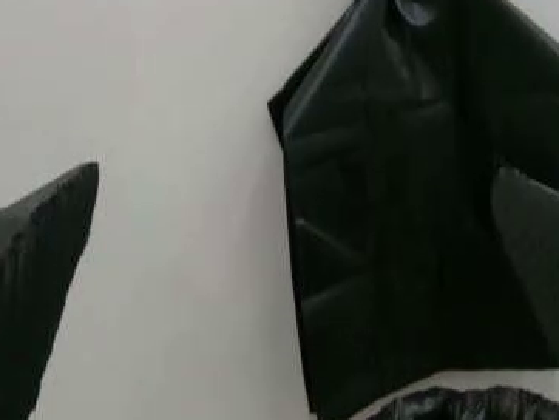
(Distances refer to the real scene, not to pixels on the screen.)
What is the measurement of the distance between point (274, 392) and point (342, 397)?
0.265 ft

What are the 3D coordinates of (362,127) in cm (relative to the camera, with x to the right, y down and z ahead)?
(8.2, -6.2, 50.3)

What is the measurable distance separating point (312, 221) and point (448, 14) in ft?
0.677

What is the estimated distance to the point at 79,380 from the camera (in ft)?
1.760

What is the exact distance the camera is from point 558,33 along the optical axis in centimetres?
56.0

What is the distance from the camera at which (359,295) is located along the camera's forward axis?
1.751 ft

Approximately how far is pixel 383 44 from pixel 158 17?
8.82 inches

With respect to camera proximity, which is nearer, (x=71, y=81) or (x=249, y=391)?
(x=71, y=81)

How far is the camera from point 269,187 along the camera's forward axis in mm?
535

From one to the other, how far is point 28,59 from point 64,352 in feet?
0.760

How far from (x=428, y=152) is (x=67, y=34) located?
1.226 ft

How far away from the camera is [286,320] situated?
0.565m

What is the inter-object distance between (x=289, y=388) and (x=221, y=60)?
0.937ft

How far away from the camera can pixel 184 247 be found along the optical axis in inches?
20.89

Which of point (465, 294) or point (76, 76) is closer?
point (76, 76)

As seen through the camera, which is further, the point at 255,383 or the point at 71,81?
the point at 255,383

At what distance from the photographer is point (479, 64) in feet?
1.693

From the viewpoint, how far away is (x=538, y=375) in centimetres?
63.0

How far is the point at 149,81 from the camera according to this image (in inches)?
19.46

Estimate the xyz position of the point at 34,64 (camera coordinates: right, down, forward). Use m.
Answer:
(-0.240, -0.107, 0.473)

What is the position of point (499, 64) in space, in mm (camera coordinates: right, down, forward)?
(222, -111, 515)
